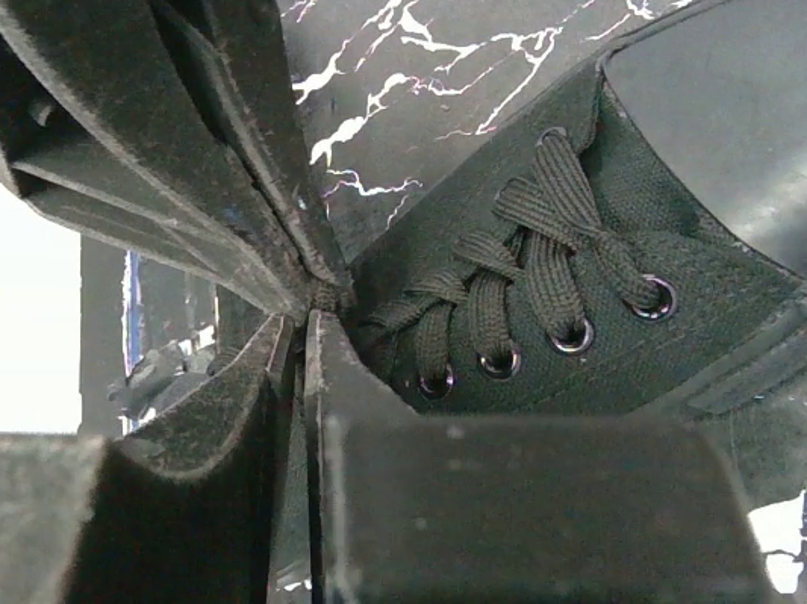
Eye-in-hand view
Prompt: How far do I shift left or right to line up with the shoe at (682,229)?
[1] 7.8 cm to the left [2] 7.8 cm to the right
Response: [2]

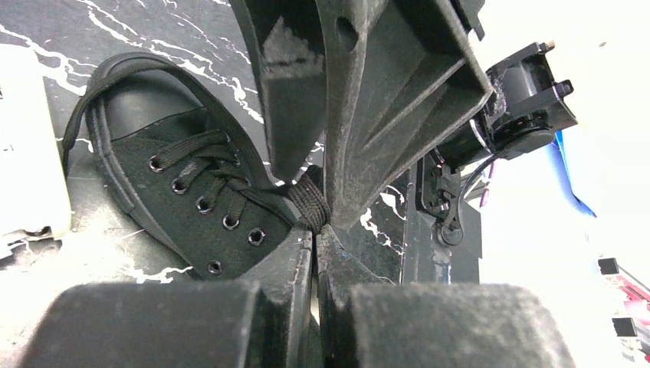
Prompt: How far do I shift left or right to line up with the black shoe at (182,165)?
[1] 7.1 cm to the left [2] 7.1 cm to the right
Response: [1]

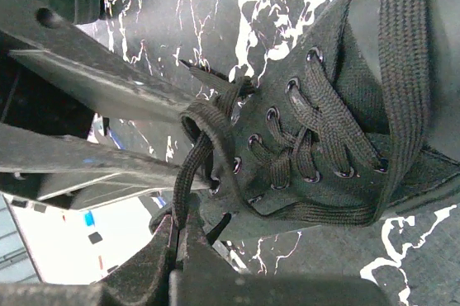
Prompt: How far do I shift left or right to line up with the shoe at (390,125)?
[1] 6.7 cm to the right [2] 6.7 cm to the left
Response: [1]

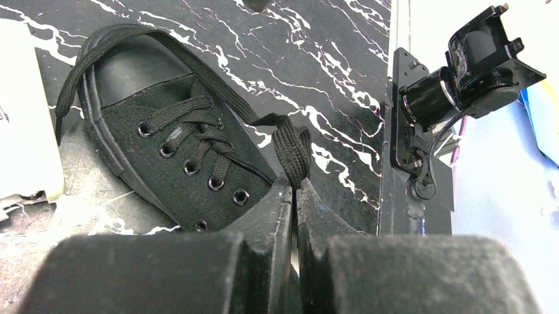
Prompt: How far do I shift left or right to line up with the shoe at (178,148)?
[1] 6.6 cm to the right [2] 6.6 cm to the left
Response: [2]

